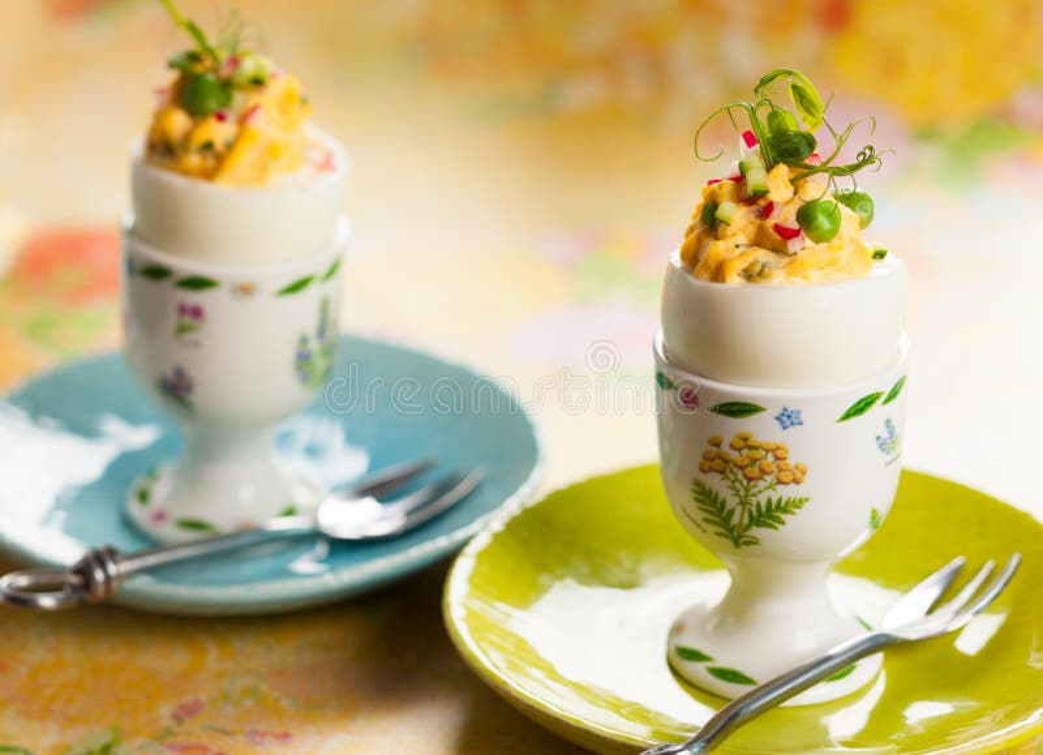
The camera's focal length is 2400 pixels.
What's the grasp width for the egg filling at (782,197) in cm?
3.9 cm.
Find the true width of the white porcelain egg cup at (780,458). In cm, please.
4.4 cm.
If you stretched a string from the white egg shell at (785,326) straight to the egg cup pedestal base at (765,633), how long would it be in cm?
7.2 cm.
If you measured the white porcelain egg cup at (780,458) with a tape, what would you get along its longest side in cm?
7.4 cm.
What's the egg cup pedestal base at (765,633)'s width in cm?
3.9 cm.
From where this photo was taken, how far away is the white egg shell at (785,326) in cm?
43.5 cm.
